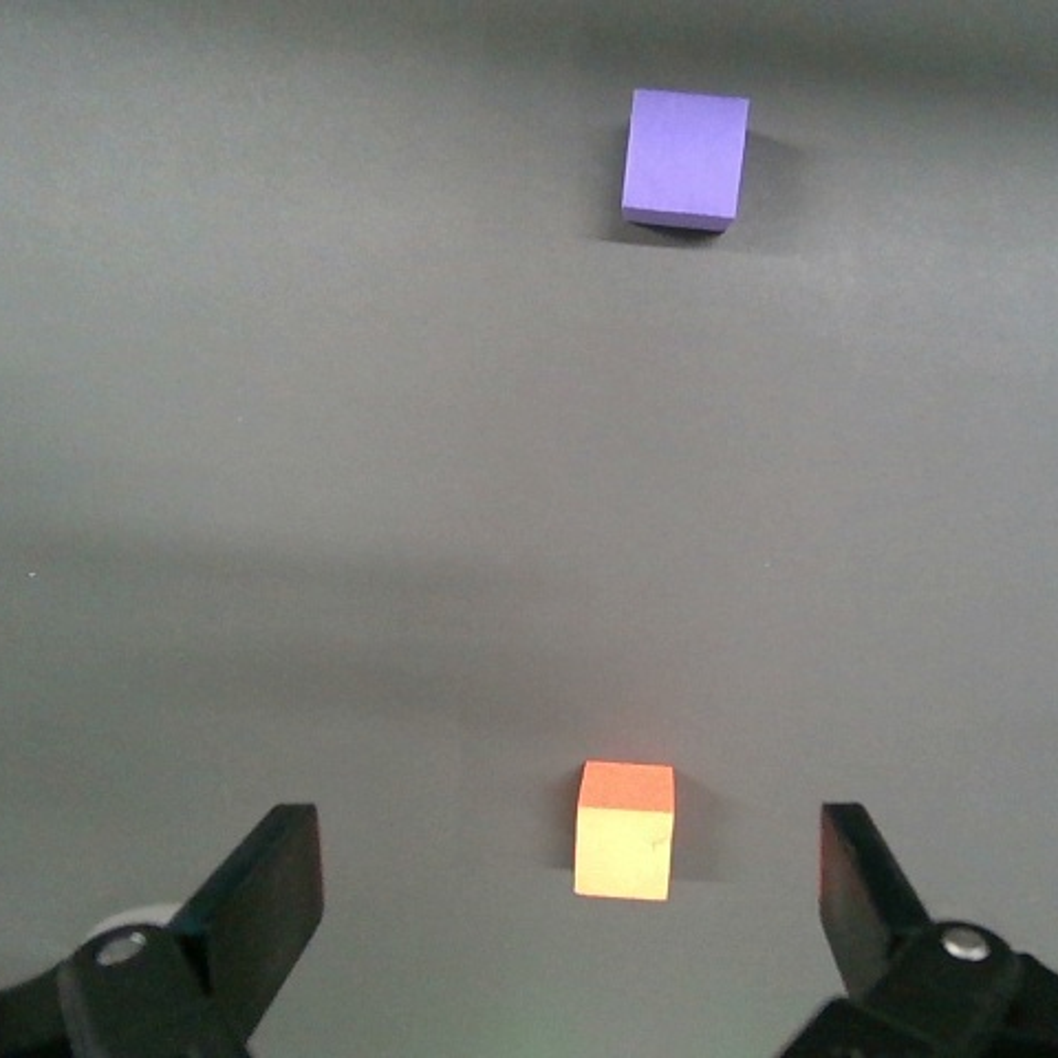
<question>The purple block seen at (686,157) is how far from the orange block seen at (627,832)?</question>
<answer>roughly 39.6 centimeters</answer>
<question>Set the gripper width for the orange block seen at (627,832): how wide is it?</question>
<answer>roughly 6.2 centimeters</answer>
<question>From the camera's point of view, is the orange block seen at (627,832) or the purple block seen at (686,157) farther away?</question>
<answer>the orange block</answer>
